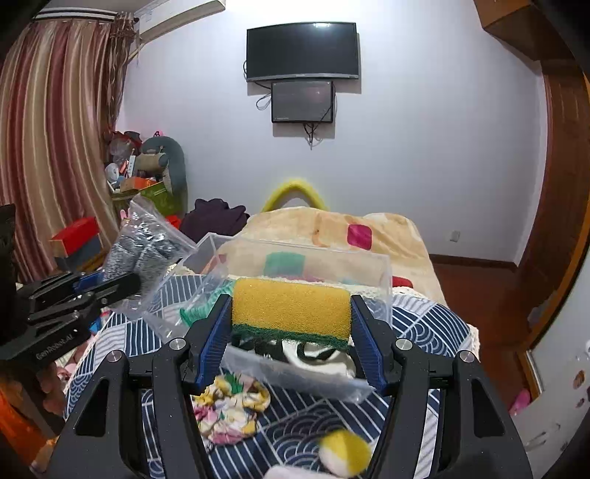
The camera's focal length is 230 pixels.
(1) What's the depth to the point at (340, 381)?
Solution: 142mm
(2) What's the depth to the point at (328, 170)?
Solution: 1438mm
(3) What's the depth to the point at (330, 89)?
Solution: 1121mm
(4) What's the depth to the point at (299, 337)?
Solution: 108mm
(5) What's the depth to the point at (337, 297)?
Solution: 108mm
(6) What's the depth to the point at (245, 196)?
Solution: 1651mm
